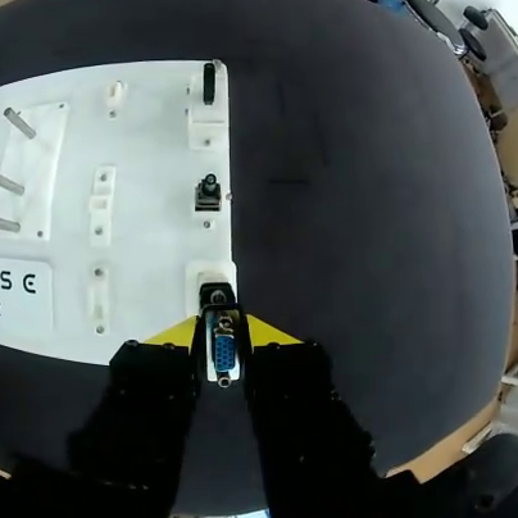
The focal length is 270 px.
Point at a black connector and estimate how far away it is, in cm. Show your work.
Pixel: (209, 192)
Endpoints: (208, 175), (208, 210)
Apparent size = 210 - 175 = 35 px
Physical size ≈ 2.3 cm
Depth = focal length × physical size / apparent size = 270 × 2.3 / 35 = 17.7 cm
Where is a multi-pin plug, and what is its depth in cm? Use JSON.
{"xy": [222, 357], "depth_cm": 9.3}
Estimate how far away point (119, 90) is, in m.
0.19
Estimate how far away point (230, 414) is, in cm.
17.6
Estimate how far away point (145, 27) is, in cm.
22.3
